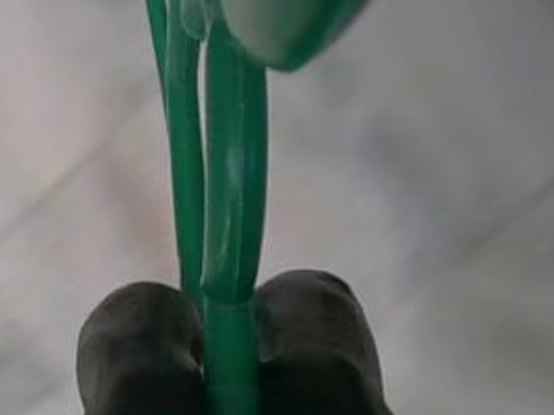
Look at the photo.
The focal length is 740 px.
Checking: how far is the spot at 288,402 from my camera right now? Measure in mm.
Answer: 68 mm
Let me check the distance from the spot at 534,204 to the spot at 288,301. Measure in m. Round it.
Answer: 0.57 m
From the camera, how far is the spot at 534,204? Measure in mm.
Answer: 622 mm
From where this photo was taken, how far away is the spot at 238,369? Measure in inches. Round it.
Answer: 3 in
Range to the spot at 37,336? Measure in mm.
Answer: 576 mm
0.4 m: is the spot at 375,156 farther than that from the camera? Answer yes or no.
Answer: yes
